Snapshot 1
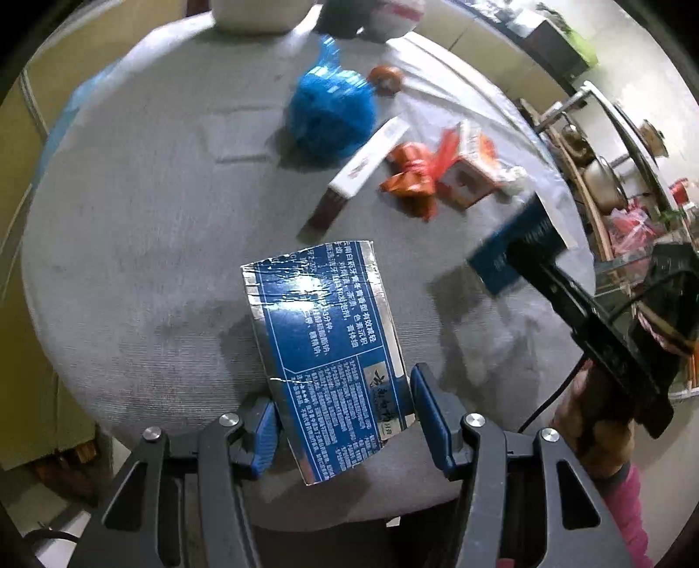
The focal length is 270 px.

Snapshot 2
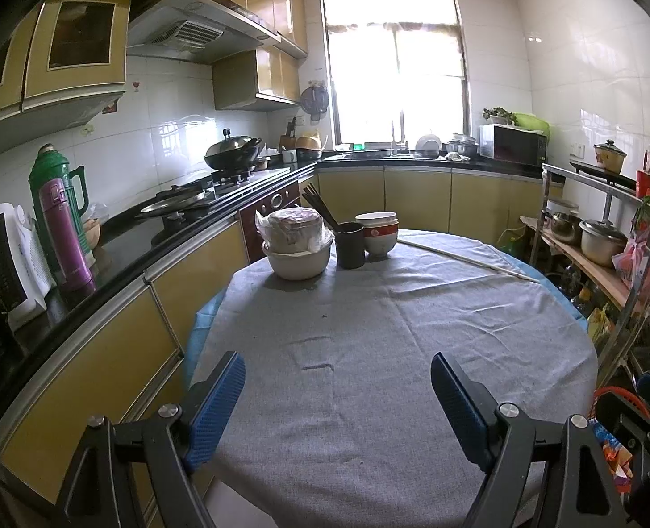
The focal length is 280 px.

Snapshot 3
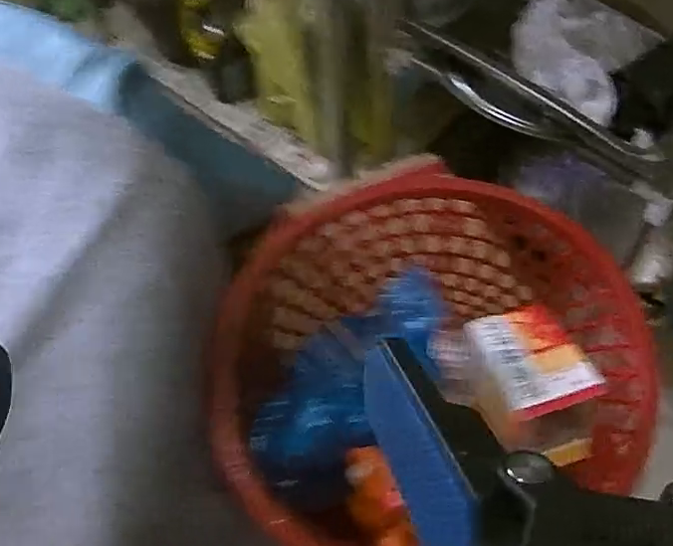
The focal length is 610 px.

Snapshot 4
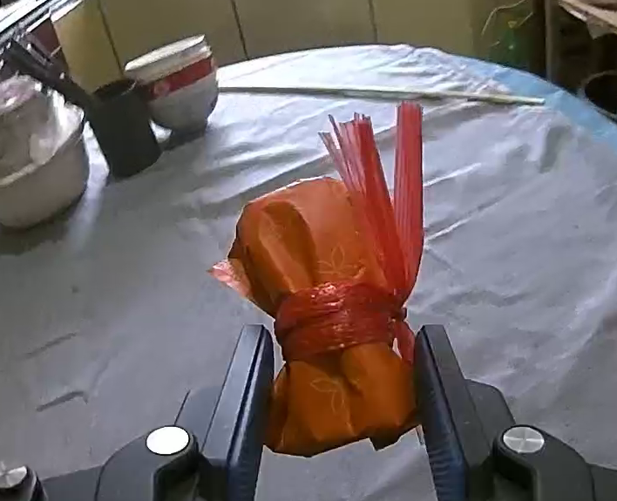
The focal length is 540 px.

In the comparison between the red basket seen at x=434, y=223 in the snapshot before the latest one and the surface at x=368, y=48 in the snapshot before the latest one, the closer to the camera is the red basket seen at x=434, y=223 in the snapshot before the latest one.
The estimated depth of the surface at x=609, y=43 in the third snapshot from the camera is 56 centimetres.
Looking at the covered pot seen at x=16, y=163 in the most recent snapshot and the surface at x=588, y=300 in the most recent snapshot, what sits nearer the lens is the surface at x=588, y=300 in the most recent snapshot.
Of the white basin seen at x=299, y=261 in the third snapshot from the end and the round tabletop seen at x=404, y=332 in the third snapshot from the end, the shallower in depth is the round tabletop.
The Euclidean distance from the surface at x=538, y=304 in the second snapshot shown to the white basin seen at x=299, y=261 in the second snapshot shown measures 57 centimetres.
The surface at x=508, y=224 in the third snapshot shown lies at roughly 38 centimetres from the camera.
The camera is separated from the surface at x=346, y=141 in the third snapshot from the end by 221 centimetres.
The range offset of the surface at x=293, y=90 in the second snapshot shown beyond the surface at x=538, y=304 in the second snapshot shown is 140 centimetres.
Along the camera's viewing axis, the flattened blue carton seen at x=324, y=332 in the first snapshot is 10 centimetres out.
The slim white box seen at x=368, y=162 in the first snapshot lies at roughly 14 centimetres from the camera.
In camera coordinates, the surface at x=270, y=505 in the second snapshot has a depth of 23 centimetres.
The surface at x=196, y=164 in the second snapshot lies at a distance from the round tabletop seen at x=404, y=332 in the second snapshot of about 147 centimetres.
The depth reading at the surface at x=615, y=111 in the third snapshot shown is 50 centimetres.
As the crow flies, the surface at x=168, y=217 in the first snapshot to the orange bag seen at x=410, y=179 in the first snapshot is 18 centimetres.
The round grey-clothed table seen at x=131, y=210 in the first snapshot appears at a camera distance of 13 centimetres.
